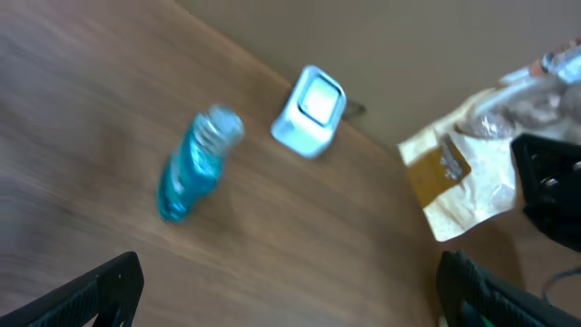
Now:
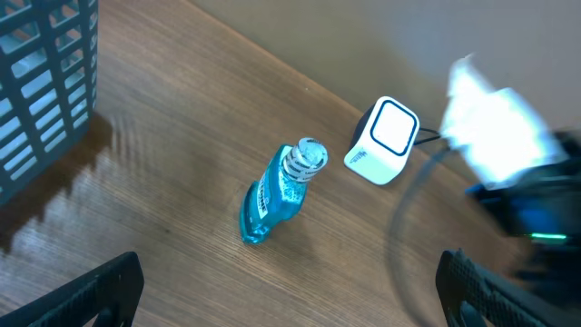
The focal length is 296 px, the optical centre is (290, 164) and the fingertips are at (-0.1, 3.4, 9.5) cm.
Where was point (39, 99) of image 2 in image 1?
out of view
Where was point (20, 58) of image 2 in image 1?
out of view
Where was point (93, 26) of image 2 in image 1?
out of view
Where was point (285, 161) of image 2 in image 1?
[197, 132]
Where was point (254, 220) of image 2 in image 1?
[171, 195]
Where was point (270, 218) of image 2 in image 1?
[186, 192]
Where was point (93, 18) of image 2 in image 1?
out of view
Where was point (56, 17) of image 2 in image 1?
out of view
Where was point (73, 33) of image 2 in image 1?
out of view
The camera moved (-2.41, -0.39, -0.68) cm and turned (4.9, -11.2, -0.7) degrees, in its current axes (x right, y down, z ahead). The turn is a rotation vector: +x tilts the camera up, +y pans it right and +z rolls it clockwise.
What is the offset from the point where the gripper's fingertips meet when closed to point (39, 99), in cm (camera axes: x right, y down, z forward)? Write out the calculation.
Match in image 1: out of view, so can't triangulate
Depth by eye ≈ 23.3 cm
Right of the camera ≈ -20.1 cm
Down from the camera ≈ -5.2 cm
From the fingertips = (right, down, depth) − fingertips = (-20.1, -5.2, 23.3) − (-0.1, 3.4, 9.5) = (-20.0, -8.6, 13.8) cm
Between the fingers? no
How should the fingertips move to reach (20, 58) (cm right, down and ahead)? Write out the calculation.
Match in image 1: out of view, so can't triangulate
Depth by eye ≈ 19.4 cm
Right of the camera ≈ -18.0 cm
Down from the camera ≈ -7.0 cm
From the fingertips = (right, down, depth) − fingertips = (-18.0, -7.0, 19.4) − (-0.1, 3.4, 9.5) = (-17.9, -10.4, 9.9) cm
Between the fingers? no
